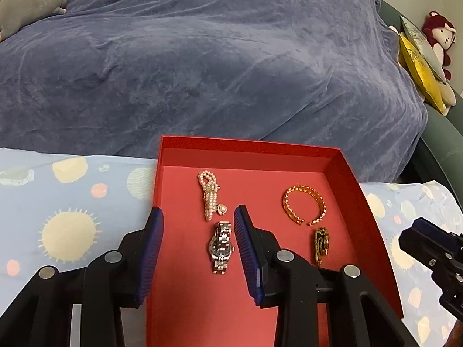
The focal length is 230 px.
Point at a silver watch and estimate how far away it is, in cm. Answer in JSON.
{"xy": [219, 246], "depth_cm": 20.6}
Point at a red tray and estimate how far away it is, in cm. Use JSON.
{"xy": [209, 336], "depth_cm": 15.4}
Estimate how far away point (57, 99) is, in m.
0.62
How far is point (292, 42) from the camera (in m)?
0.74
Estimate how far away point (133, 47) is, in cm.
57.9
